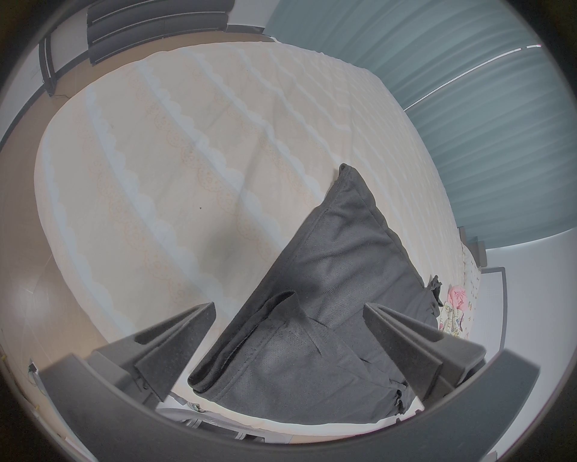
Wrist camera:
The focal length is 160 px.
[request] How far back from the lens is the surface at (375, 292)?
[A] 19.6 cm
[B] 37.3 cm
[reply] A
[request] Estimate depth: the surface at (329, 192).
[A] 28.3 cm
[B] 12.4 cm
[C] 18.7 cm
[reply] C
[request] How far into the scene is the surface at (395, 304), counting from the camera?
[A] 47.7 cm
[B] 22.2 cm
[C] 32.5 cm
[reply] B
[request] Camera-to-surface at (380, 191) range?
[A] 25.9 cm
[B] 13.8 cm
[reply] A
